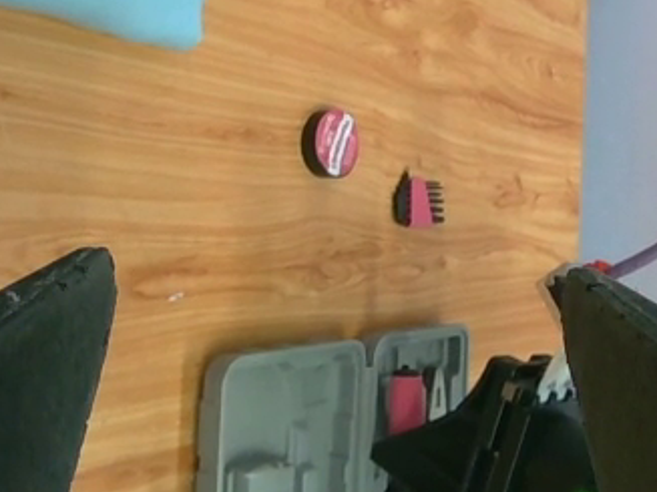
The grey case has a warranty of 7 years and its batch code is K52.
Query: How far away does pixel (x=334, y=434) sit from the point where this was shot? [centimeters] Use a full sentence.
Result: Pixel (x=334, y=434) lies at roughly 50.7 centimeters from the camera.
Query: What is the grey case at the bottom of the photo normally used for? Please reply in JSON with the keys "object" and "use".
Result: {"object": "grey case", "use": "storing and carrying tools"}
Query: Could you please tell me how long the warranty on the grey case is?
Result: The warranty on the grey case is 7 years.
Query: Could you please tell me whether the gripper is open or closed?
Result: The gripper is open.
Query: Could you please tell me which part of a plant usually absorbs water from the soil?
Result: The roots
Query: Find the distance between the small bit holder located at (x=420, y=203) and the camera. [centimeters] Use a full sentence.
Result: The camera sees the small bit holder located at (x=420, y=203) at a depth of 57.2 centimeters.
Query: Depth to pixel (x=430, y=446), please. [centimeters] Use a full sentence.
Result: The scene depth at pixel (x=430, y=446) is 47.4 centimeters.
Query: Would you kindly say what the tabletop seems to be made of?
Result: The tabletop seems to be made of wood or a wood-look material.
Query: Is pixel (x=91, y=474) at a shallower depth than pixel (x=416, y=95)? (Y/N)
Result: Y
